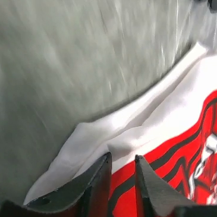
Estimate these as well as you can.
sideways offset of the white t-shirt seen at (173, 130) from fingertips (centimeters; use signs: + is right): 4.3
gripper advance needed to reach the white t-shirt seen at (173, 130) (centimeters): 5.2
